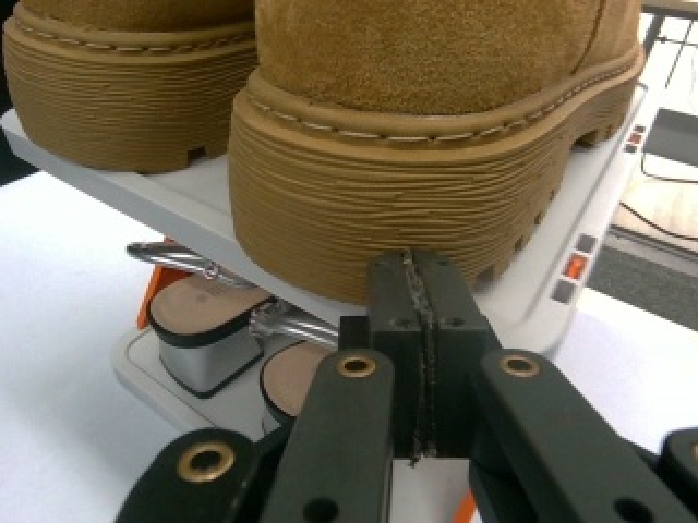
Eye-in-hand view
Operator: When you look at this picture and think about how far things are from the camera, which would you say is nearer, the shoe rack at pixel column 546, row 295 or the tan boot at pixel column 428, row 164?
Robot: the tan boot
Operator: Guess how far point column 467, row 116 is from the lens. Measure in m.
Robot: approx. 0.096 m
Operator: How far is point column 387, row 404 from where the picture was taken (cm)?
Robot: approx. 6.2 cm
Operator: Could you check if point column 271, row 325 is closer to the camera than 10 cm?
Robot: no
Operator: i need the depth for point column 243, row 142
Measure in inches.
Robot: approx. 4.0 in
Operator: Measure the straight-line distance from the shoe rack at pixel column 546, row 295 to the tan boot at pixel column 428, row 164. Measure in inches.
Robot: approx. 2.3 in
